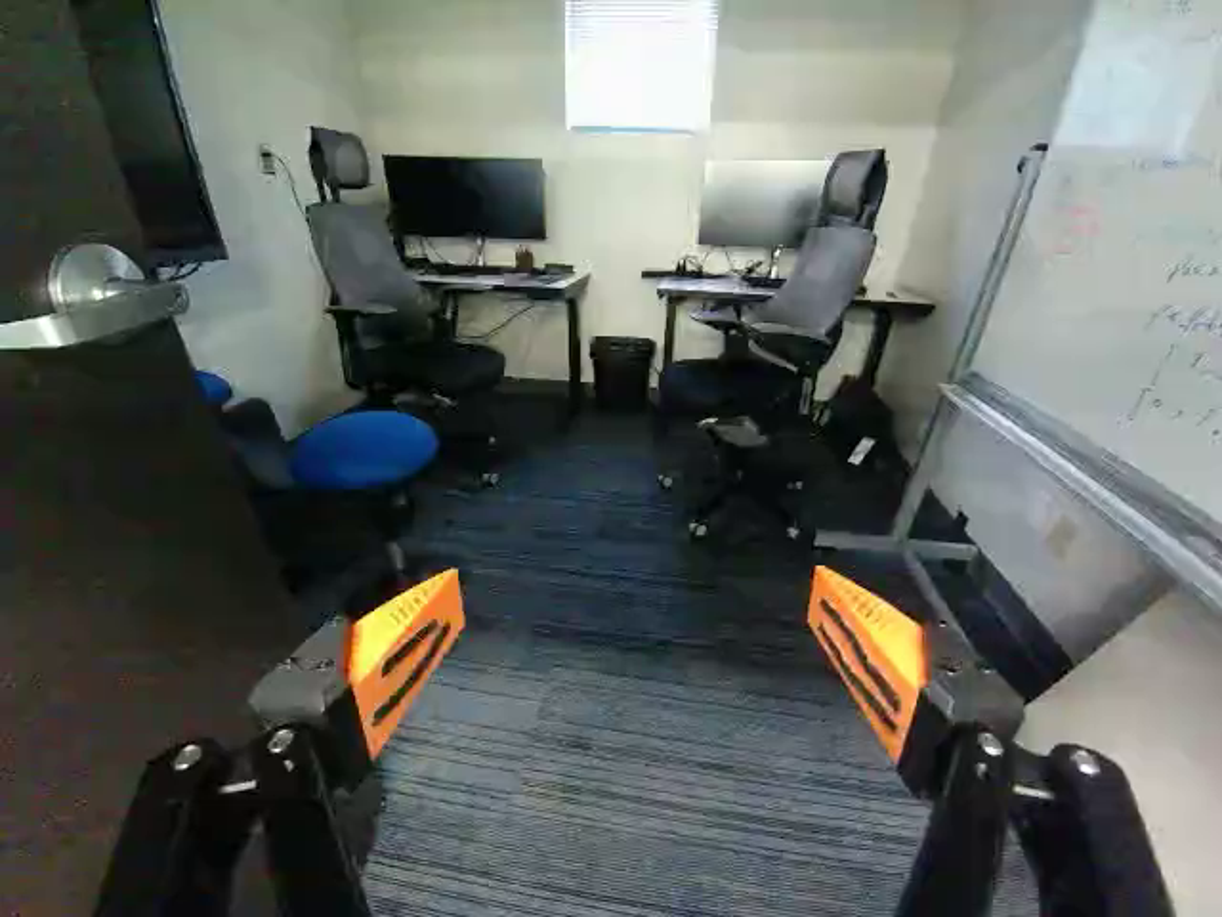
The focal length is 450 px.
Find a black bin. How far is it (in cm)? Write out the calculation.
Location: (621, 358)
Edges: (623, 337), (623, 411)
Apparent size = 411 - 337 = 74 px
Real size ≈ 42.4 cm
Depth = focal length * real size / apparent size = 450 * 42.4 / 74 = 257.8 cm
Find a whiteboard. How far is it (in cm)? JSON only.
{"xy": [1104, 323], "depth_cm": 81.2}
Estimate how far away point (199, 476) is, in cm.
50.2
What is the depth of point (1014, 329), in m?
1.058
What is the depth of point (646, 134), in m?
2.226
